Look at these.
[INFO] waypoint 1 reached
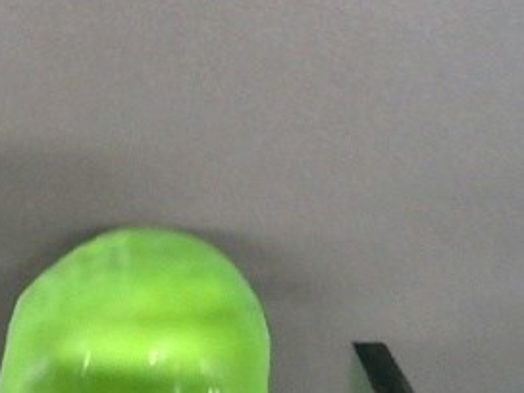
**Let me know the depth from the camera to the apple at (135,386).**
About 6.6 inches.

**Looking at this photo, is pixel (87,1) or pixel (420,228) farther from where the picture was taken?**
Pixel (420,228).

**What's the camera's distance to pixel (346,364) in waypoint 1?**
About 9.7 inches.

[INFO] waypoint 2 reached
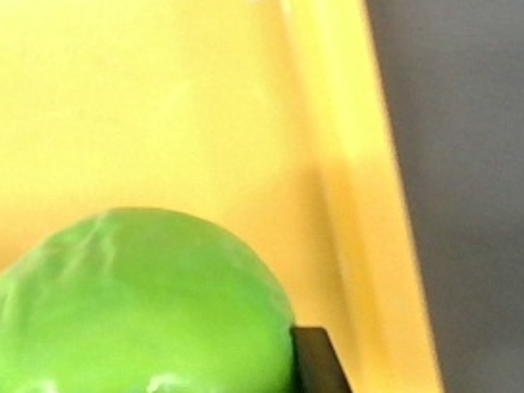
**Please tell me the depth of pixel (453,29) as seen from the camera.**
About 9.9 inches.

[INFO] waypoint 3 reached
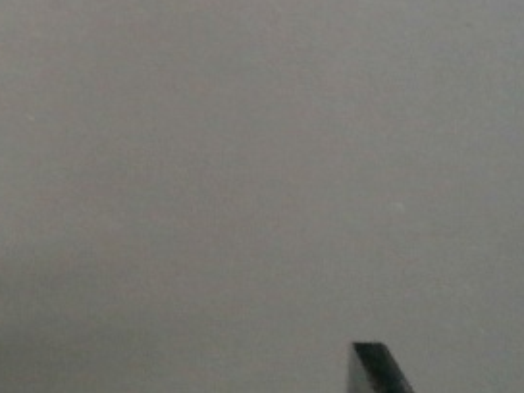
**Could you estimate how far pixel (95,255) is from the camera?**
About 22.8 inches.

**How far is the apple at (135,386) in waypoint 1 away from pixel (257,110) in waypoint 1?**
About 3.6 inches.

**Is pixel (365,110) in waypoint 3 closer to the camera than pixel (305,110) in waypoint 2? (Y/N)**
N.

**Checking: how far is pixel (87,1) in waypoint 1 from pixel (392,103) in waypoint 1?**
About 3.8 inches.

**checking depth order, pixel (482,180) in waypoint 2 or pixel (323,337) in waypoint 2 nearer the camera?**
Pixel (323,337) in waypoint 2.

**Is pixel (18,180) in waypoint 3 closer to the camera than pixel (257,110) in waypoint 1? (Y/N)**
N.

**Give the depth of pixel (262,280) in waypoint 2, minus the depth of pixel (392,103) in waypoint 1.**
-3.1 inches.

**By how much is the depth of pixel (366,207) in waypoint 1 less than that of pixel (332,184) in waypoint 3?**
13.9 inches.

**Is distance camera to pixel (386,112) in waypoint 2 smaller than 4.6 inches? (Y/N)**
N.

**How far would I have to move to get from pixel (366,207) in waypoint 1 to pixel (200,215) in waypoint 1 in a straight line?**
About 2.0 inches.

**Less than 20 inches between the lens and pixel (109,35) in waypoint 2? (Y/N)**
Y.

